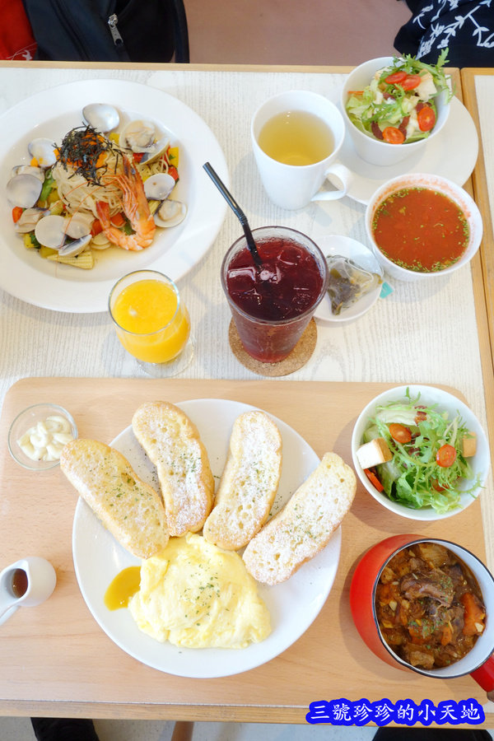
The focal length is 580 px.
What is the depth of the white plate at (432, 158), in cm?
69.4
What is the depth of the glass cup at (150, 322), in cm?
56.7
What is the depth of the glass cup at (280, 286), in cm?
55.5
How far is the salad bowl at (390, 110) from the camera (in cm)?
66.5
